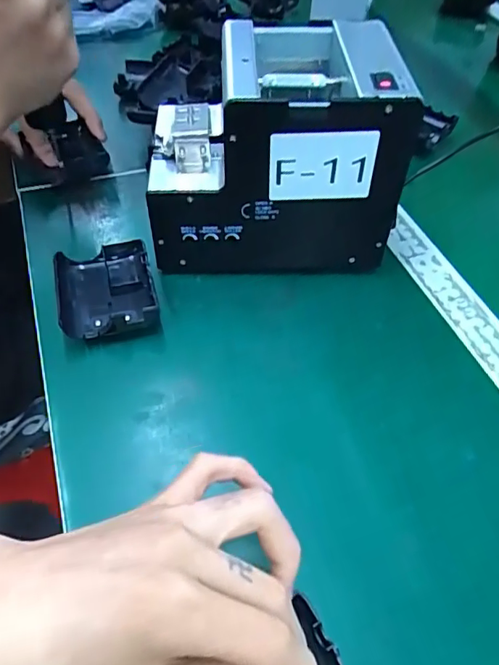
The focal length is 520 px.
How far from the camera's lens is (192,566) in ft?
0.653

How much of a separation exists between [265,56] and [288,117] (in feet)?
0.317

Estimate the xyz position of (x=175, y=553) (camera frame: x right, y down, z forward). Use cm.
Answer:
(-2.9, 8.5, 20.0)

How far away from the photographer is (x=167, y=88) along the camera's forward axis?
20.04 inches

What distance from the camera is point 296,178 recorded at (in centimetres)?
35.2

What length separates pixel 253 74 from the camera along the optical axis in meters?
0.347

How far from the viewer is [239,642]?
0.620ft

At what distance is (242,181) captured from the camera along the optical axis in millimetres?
352

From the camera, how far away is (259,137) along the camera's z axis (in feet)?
1.084

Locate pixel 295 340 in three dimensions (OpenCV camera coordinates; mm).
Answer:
(35, 6, 396)

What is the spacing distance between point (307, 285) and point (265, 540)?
23.1 cm

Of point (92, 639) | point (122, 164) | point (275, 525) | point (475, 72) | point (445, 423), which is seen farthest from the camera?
point (475, 72)

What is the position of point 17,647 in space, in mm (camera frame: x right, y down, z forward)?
(-84, 114, 188)

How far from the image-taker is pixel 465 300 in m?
0.415

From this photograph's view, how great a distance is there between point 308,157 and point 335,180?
29 millimetres

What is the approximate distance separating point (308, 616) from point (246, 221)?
256 mm

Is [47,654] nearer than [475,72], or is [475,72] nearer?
[47,654]

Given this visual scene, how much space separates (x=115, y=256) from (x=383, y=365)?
22.0cm

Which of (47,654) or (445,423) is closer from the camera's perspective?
(47,654)

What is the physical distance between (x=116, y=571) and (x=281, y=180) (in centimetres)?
25.9

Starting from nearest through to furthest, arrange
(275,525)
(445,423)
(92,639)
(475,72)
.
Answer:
(92,639) < (275,525) < (445,423) < (475,72)

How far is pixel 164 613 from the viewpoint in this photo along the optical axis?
18.3cm

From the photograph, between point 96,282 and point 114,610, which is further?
point 96,282
